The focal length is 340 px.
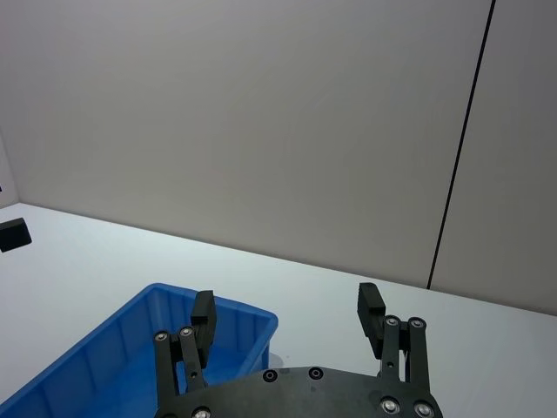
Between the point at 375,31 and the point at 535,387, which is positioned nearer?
the point at 535,387

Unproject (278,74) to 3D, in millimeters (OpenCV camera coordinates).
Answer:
(3, -209, 530)

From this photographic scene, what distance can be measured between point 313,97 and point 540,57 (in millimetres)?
285

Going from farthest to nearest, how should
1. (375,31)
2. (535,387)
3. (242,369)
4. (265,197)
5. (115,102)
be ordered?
1. (115,102)
2. (265,197)
3. (375,31)
4. (535,387)
5. (242,369)

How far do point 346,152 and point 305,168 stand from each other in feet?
0.239

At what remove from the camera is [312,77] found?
515 mm

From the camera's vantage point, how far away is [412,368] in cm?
12.1

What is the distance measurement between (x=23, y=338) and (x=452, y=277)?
2.056ft

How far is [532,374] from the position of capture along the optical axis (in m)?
0.406

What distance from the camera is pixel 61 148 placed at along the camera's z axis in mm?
753

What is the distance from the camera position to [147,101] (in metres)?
0.632

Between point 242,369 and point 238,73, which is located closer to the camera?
point 242,369

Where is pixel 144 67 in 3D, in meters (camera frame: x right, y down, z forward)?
(-0.236, -0.254, 0.609)

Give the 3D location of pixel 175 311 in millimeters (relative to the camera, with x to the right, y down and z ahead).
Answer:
(-130, 130, 437)

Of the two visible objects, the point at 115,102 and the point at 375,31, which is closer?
the point at 375,31

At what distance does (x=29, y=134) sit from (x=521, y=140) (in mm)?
948

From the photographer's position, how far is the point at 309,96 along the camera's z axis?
1.726ft

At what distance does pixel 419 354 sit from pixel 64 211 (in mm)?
902

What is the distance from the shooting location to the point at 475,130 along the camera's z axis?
0.461 meters

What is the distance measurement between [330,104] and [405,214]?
207 mm

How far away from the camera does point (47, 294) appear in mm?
527

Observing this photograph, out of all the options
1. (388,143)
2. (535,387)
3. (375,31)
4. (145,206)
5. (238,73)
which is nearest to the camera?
(535,387)

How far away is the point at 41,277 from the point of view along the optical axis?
1.866ft
